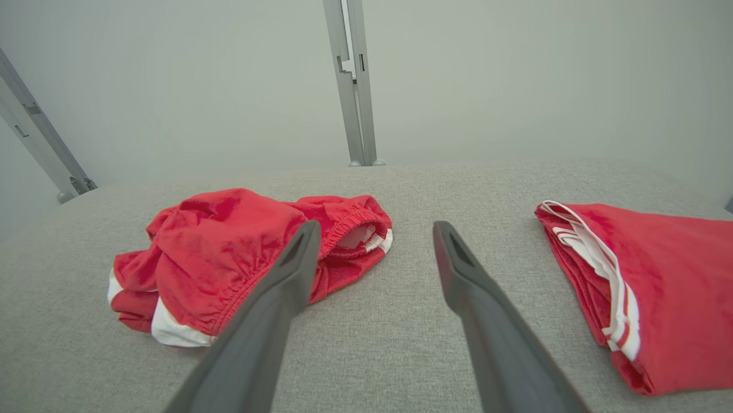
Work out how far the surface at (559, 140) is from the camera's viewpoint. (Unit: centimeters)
68 cm
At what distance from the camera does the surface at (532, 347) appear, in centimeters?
6 cm
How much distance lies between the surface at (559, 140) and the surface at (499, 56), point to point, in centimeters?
26 cm
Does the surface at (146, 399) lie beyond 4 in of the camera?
yes
